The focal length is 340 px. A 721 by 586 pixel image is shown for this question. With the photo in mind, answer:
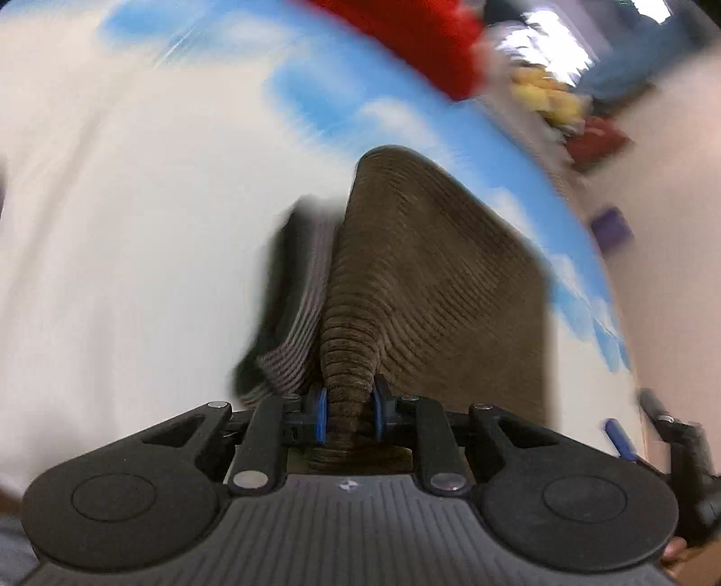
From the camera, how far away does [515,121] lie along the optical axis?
124.2cm

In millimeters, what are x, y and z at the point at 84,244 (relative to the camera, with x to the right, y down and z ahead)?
(-163, -36, 156)

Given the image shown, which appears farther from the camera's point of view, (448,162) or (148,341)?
(448,162)

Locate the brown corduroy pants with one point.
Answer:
(432,288)

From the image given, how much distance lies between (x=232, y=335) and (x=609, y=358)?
1004 mm

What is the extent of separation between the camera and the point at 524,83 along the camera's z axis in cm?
118.2

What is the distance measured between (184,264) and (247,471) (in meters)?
0.169

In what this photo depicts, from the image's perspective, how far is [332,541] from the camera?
0.146 feet

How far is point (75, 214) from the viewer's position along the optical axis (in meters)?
0.156

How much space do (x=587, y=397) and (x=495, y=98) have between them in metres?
1.260

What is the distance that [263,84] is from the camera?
32.3 centimetres

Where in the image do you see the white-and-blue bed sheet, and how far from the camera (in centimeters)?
[134, 225], 18.2 centimeters

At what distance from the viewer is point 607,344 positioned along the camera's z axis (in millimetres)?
793

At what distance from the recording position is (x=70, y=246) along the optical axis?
149 mm

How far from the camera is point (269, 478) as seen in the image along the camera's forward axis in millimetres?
61

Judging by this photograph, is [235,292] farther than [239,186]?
No

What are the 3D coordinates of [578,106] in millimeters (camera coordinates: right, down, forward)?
(1099, -955, 1143)

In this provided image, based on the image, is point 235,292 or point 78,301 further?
point 235,292

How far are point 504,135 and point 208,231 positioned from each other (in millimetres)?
1151
